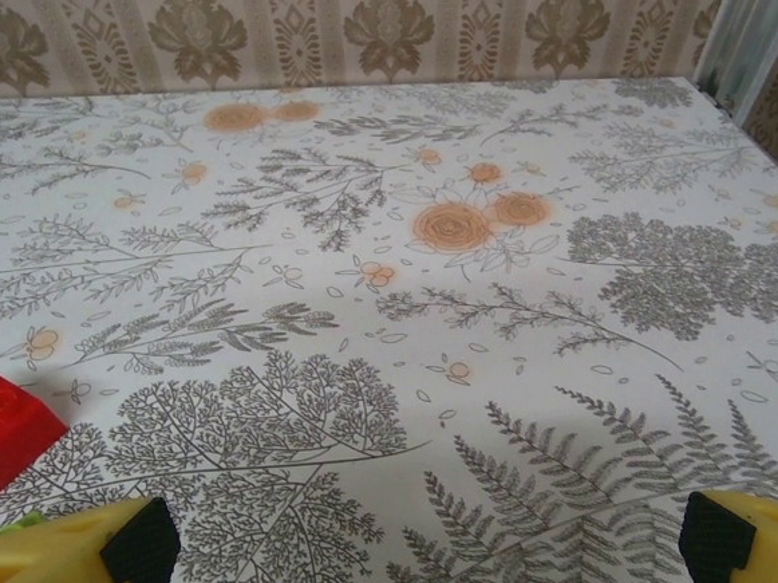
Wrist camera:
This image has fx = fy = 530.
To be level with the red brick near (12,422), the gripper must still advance 0.074 metres.
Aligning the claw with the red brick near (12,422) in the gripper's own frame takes 0.138 metres left and 0.032 metres down.
